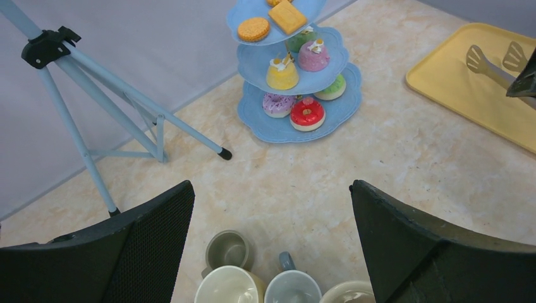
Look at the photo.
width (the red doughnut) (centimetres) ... 6.5
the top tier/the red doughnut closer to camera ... top tier
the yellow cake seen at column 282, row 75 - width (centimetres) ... 5.4
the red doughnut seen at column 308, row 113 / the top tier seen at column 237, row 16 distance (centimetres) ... 21.5
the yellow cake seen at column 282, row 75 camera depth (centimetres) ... 44.7
